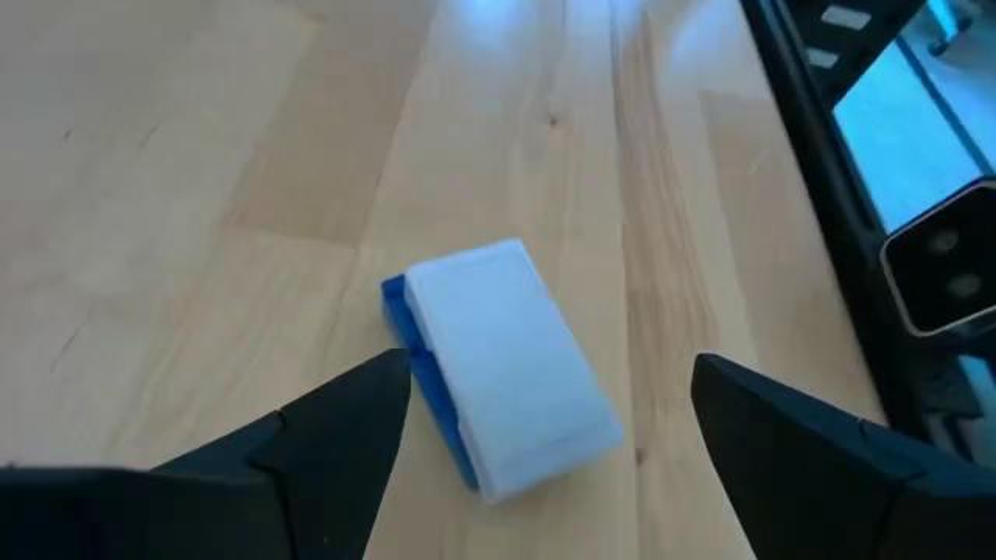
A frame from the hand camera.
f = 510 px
* **jaw alignment to the white-topped blue block at pixel (540, 425):** 0.1 cm to the left / 1.5 cm down
* **depth reading for the white-topped blue block at pixel (540, 425):** 11.6 cm
